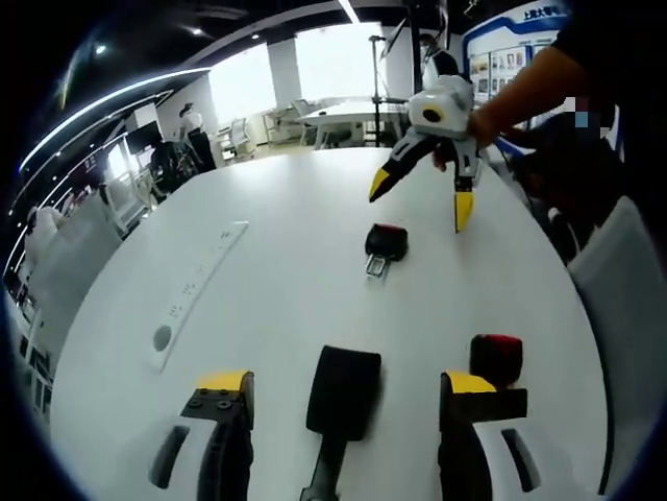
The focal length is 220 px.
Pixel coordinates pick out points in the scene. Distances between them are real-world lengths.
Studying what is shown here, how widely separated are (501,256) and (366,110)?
203.6cm

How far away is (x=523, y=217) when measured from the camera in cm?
32.0

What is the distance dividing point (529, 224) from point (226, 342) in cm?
51.9

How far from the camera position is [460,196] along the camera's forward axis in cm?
23.7

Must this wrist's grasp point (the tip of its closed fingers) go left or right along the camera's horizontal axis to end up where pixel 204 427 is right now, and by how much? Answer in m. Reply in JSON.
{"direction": "left", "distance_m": 0.051}

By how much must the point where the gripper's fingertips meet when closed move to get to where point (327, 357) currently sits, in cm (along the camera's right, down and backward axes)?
(-1.5, 1.1, -4.5)

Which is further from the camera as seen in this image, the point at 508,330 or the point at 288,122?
the point at 288,122

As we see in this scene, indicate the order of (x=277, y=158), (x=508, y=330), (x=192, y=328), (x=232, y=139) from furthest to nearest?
(x=232, y=139), (x=277, y=158), (x=192, y=328), (x=508, y=330)

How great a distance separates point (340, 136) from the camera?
2423 millimetres

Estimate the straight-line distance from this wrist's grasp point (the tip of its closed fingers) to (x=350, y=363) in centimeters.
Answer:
4.3

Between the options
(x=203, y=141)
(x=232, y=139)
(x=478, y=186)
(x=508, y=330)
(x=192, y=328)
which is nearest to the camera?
(x=508, y=330)

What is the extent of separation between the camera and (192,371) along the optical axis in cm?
18.3

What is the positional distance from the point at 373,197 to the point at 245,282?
0.203 metres

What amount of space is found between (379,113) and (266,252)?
1.745 meters

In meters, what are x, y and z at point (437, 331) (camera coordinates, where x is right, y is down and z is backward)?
(0.092, 0.063, -0.197)

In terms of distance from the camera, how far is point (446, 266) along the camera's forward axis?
0.831 ft

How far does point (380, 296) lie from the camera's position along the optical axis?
0.234m

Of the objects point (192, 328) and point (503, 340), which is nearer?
point (503, 340)

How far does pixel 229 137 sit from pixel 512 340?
14.806ft

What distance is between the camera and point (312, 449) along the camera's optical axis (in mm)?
133

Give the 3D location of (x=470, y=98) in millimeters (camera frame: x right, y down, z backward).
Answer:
(152, -202, -173)

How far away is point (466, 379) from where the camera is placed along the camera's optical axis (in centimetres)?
8.5

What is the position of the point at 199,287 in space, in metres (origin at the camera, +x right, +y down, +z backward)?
(-0.208, 0.029, -0.271)

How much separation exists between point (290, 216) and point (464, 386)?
35.5cm

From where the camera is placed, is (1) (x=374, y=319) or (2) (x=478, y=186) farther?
(2) (x=478, y=186)

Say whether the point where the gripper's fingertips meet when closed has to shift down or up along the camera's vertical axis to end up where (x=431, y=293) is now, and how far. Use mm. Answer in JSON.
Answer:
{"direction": "up", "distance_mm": 29}

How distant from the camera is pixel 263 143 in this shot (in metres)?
3.804
